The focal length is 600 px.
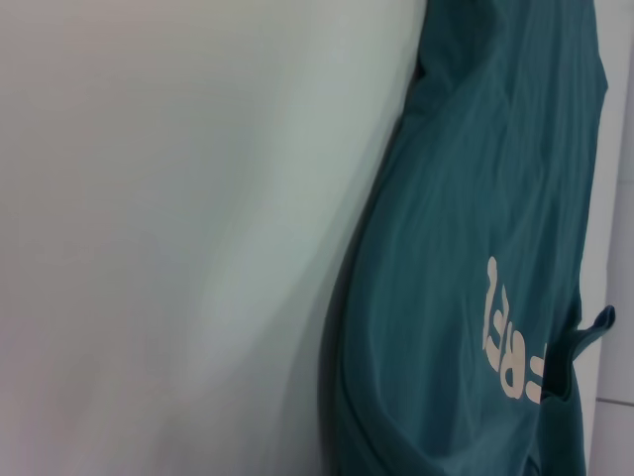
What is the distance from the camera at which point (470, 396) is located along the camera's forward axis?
0.999ft

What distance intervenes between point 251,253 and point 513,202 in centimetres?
28.8

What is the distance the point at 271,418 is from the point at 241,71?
10.2 cm

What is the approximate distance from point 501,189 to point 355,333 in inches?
8.31

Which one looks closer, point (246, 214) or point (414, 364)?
point (246, 214)

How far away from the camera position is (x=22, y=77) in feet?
0.37

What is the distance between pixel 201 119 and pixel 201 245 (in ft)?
0.10

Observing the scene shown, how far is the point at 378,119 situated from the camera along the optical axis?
0.24 metres

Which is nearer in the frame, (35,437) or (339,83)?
(35,437)

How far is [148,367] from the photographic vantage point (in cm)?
14.0

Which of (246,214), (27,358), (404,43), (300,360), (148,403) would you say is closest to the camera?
(27,358)

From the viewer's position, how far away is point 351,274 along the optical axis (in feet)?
0.73

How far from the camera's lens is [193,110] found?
0.490ft

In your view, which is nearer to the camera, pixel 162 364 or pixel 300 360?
pixel 162 364

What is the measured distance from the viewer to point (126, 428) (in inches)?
5.32

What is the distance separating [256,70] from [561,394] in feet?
1.33

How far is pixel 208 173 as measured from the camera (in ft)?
0.51

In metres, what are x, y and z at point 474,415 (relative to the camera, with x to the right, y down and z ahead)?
(0.083, 0.088, 0.310)

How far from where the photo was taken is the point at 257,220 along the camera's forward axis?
0.17 meters

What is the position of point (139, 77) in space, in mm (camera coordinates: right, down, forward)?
(-38, -36, 134)

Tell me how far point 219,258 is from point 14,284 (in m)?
0.06

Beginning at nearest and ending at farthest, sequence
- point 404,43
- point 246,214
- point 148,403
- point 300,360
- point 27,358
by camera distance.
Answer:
point 27,358
point 148,403
point 246,214
point 300,360
point 404,43

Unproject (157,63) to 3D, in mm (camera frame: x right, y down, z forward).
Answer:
(-35, -41, 139)
